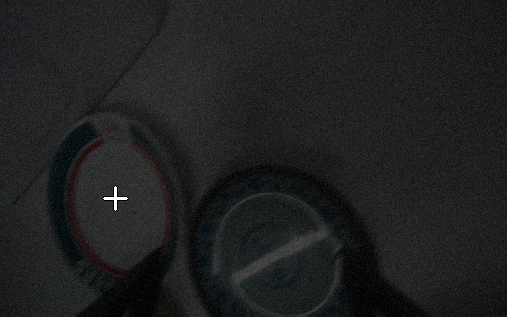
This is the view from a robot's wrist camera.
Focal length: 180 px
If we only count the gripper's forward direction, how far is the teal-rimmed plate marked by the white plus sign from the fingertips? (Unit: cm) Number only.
9.4
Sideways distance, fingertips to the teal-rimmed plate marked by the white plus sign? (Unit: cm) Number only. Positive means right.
-14.9
